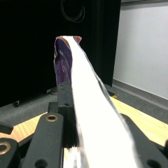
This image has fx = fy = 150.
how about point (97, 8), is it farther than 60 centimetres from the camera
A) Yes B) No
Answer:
A
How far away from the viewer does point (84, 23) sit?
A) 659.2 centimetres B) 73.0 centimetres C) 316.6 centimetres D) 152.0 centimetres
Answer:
D
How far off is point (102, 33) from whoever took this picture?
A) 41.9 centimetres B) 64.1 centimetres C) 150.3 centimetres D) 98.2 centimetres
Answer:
C
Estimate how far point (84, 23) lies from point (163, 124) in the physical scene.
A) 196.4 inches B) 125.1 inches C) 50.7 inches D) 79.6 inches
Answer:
C
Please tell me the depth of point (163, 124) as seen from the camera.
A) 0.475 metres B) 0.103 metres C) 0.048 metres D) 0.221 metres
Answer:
A
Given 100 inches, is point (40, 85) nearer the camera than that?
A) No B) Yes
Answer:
B
